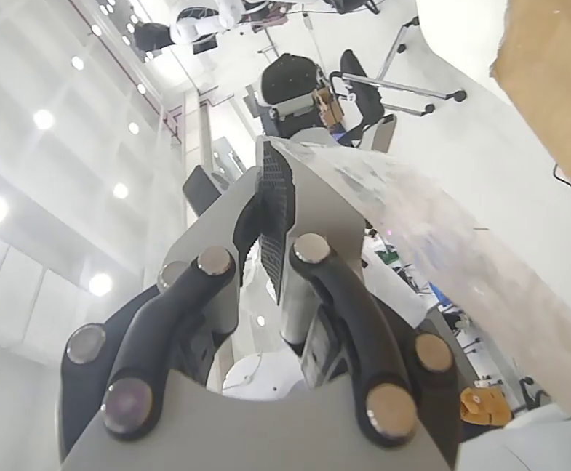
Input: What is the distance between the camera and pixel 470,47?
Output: about 45.0cm
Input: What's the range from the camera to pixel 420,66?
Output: about 200.0cm
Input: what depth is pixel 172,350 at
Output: about 7.5cm
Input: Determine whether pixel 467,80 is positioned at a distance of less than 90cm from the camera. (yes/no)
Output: no
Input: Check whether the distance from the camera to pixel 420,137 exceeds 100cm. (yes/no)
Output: yes
